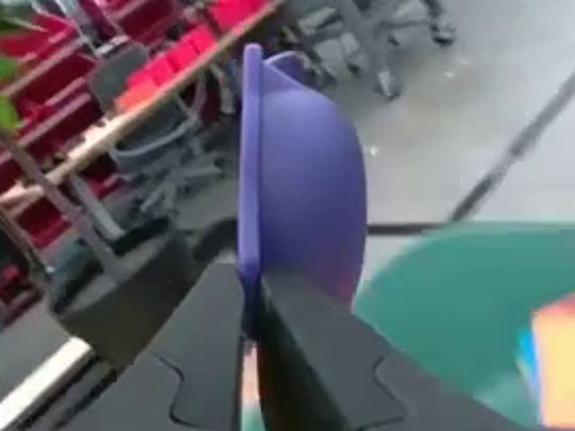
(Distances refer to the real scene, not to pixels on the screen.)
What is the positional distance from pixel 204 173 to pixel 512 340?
3701mm

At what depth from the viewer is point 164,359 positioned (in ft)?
0.236

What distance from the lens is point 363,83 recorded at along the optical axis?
3.950 metres

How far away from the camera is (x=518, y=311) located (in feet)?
1.013

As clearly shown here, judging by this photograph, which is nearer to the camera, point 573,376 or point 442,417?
point 442,417

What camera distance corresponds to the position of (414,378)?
0.072m

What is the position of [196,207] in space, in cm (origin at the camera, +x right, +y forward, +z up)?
(-51.7, 377.9, 4.8)

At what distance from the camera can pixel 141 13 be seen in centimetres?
424.8

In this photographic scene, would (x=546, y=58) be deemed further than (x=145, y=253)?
Yes

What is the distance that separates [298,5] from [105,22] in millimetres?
1326

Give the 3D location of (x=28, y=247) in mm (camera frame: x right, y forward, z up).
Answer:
(-1430, 3622, -180)

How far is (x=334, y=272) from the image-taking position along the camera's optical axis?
0.112 metres

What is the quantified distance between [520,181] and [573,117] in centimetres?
33.9

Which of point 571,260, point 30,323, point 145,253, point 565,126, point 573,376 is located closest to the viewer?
point 573,376

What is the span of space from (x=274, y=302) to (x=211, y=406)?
2.8 cm

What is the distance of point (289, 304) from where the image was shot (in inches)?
3.54

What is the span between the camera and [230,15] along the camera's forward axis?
11.514 ft

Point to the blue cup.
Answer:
(300,192)
